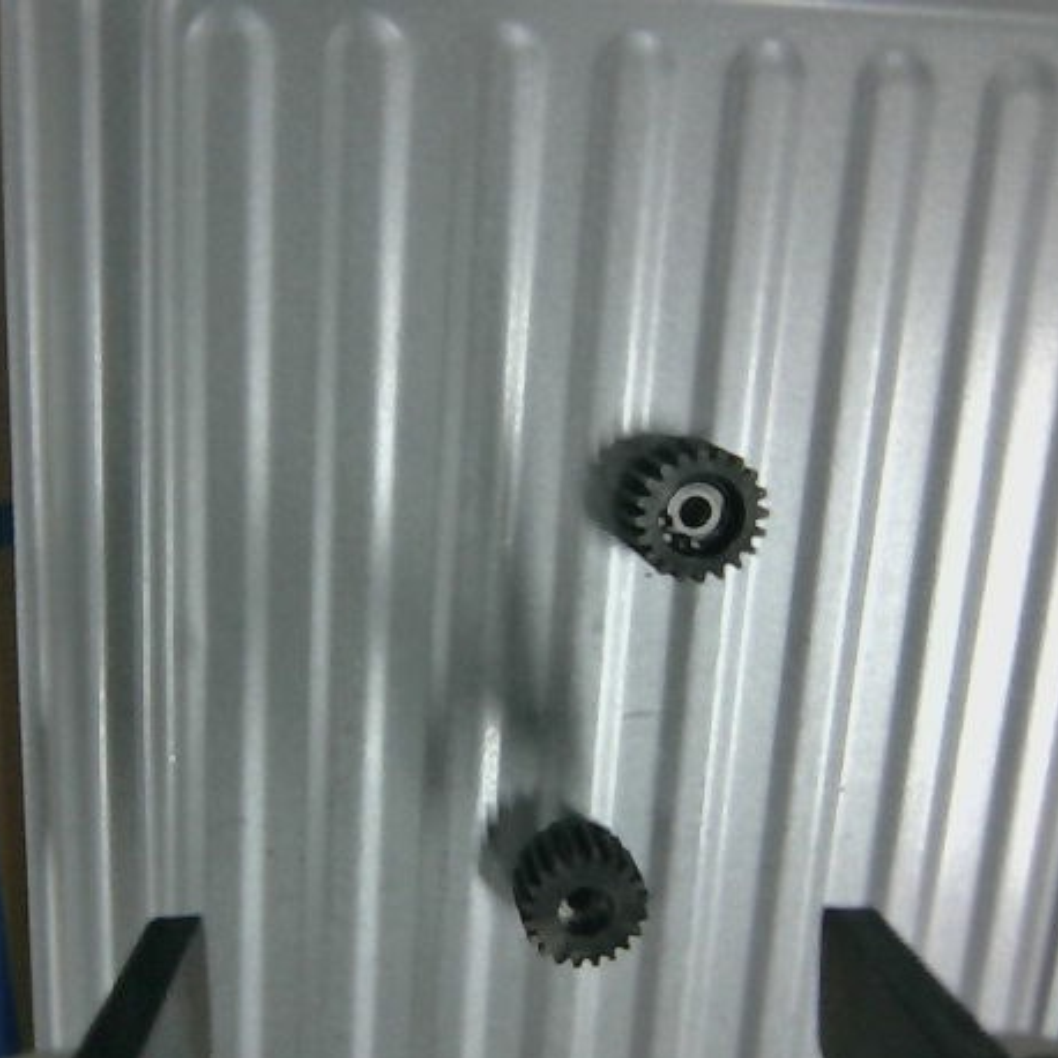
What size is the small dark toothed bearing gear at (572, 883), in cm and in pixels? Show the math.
Actual span ≈ 2.4 cm
Endpoints: (546, 830), (610, 958)
Apparent span = √((610 - 546)² + (958 - 830)²) = 143 px
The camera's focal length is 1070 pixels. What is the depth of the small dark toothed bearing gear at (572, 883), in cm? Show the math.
Depth = focal length · actual span / apparent span = 1070 · 2.4 / 143 = 18.0 cm
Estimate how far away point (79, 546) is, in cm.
17.7
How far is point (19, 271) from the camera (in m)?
0.168
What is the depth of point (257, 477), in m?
0.177
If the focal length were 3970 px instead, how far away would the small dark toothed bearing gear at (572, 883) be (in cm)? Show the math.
Depth = focal length · actual span / apparent span = 3970 · 2.4 / 143 = 66.6 cm
